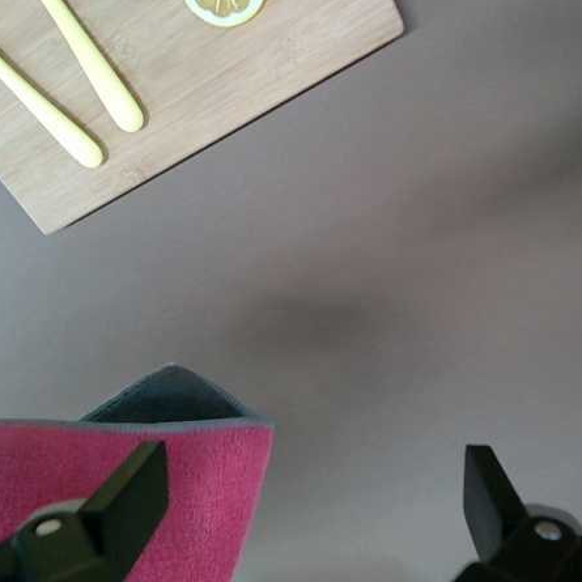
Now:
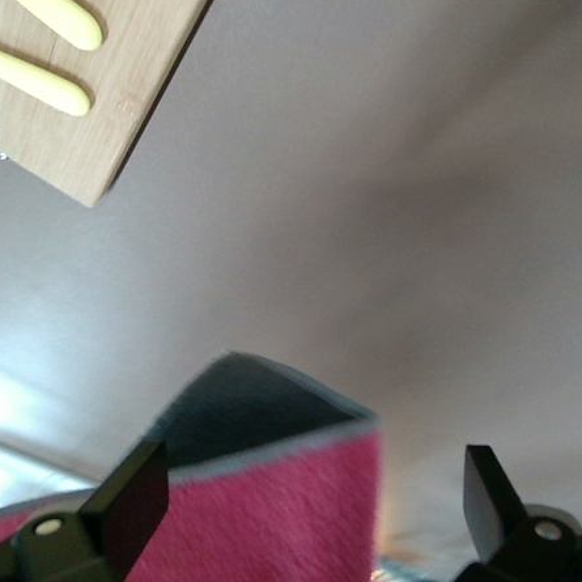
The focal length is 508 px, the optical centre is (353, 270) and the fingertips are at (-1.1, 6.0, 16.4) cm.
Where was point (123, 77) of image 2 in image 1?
[139, 156]
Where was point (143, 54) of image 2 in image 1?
[164, 148]
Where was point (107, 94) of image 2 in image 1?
[119, 162]
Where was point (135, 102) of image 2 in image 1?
[138, 175]
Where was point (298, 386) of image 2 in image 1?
[219, 396]
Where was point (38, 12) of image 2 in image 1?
[102, 95]
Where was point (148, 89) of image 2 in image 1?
[154, 170]
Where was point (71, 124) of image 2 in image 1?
[73, 169]
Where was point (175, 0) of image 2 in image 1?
[208, 128]
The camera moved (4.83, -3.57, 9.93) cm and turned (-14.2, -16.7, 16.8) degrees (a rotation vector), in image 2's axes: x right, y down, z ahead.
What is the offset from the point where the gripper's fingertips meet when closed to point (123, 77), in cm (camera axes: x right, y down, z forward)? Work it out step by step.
Match in image 1: (139, 156)
Lens distortion: small
Corrected for the turn = (139, 156) rotated by (14.2, 16.7, -16.8) degrees = (247, 78)
Parallax in x = 247 - 123 = 124 px
Pixels from centre = 247 - 353 = -106 px
Depth = (focal length × move right - pixels from centre × move ahead) / parallax = (508 × 4.83 - (-106) × 9.93) / 124 = (2453.64 - (-1052.58)) / 124 = 3506.22 / 124 = 28.3 cm
Right of the camera ≈ -12.9 cm
Down from the camera ≈ -10.8 cm
Offset = (right, down, depth) - fingertips = (-12.9, -10.8, 28.3) - (-1.1, 6.0, 16.4) = (-11.8, -16.8, 11.9) cm
Would the fingertips close on that exact spot? no
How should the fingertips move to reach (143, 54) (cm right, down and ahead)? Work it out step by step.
Match in image 1: (164, 148)
Lens distortion: small
Corrected for the turn = (164, 148) rotated by (14.2, 16.7, -16.8) degrees = (265, 61)
Parallax in x = 265 - 143 = 122 px
Pixels from centre = 265 - 353 = -88 px
Depth = (focal length × move right - pixels from centre × move ahead) / parallax = (508 × 4.83 - (-88) × 9.93) / 122 = (2453.64 - (-873.84)) / 122 = 3327.48 / 122 = 27.3 cm
Right of the camera ≈ -11.4 cm
Down from the camera ≈ -11.7 cm
Offset = (right, down, depth) - fingertips = (-11.4, -11.7, 27.3) - (-1.1, 6.0, 16.4) = (-10.3, -17.7, 10.9) cm
Would the fingertips close on that exact spot? no
